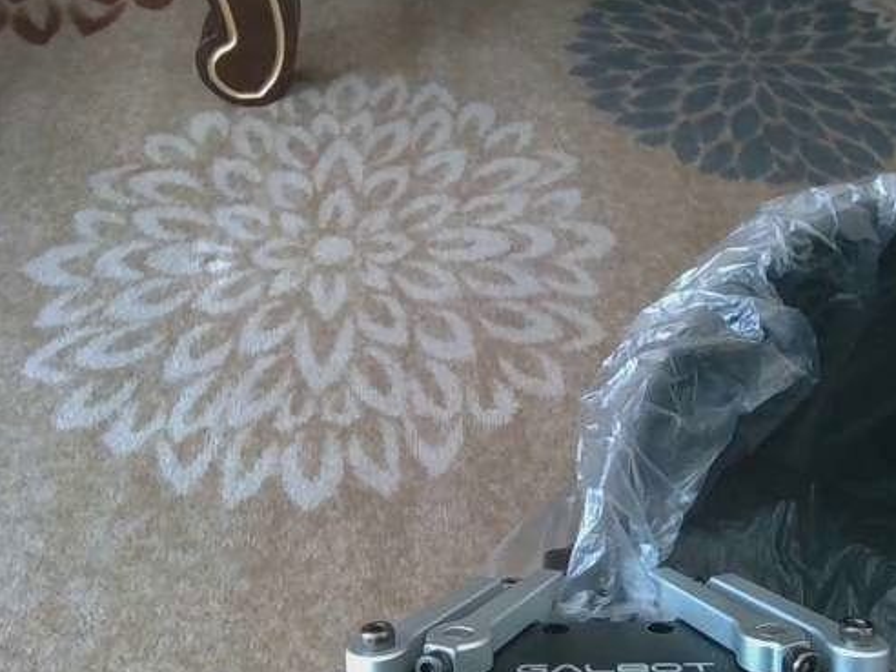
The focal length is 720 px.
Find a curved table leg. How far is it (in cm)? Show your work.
Pixel: (246, 53)
Edges: (204, 27), (297, 27)
Size in the image = 297 - 204 = 93 px
Physical size: about 8.2 cm
Distance from the camera = focal length * physical size / size in the image = 720 * 8.2 / 93 = 63.5 cm
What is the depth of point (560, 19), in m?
0.763
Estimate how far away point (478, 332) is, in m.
0.544
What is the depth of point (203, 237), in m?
0.577
